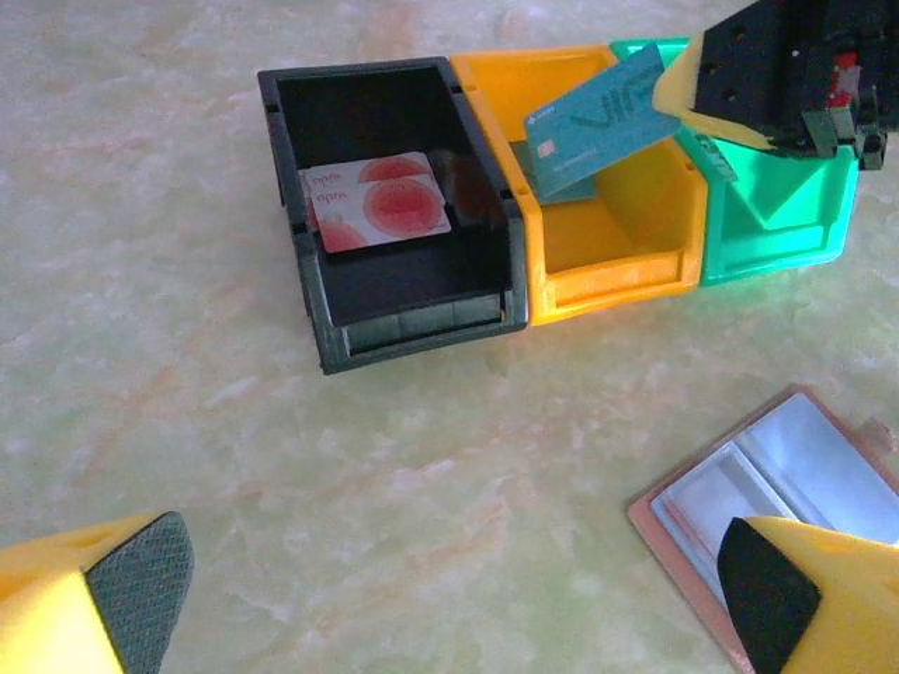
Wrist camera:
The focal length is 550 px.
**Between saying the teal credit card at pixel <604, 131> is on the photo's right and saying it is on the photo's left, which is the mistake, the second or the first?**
the second

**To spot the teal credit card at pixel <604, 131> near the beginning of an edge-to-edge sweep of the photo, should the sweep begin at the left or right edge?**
right

